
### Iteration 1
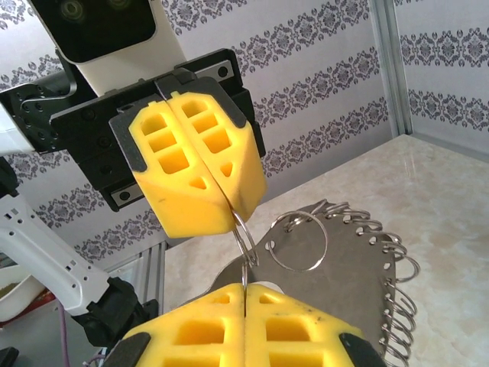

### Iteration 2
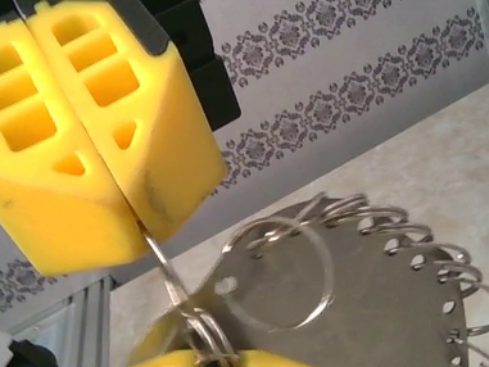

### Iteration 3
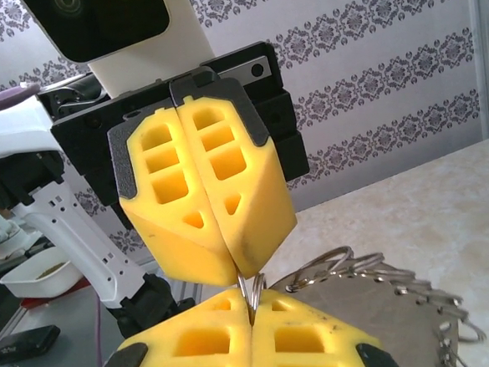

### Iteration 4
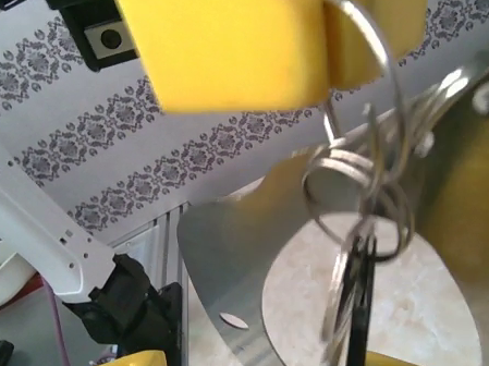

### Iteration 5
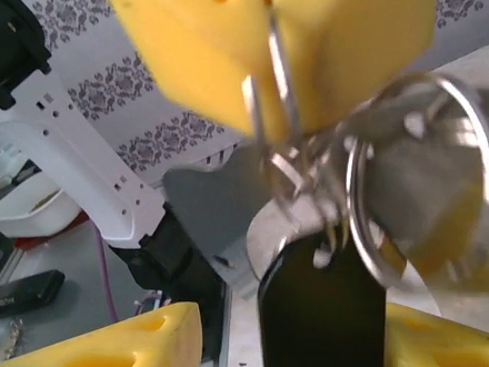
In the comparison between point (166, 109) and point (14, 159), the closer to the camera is point (166, 109).
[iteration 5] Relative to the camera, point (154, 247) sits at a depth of 48.4cm.
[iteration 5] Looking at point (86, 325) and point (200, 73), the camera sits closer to point (200, 73).
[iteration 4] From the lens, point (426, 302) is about 41.6cm away.
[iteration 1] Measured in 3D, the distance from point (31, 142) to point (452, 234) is 57.7cm.
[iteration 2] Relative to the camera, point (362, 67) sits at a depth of 78.1cm.
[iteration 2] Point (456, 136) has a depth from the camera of 70.5cm.
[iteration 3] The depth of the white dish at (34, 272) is 95.4cm.
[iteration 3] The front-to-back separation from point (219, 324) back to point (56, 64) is 59.3cm.
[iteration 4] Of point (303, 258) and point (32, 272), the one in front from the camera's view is point (303, 258).
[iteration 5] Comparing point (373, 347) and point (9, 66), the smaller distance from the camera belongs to point (373, 347).
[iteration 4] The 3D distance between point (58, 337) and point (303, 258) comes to 40.9cm.
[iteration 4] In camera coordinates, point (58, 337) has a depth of 65.9cm.
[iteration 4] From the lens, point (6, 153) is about 40.6cm away.
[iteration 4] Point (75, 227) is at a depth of 45.3cm.
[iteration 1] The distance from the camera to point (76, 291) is 43.3cm.
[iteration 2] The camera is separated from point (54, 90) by 10.3cm.
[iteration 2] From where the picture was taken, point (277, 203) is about 77.6cm away.
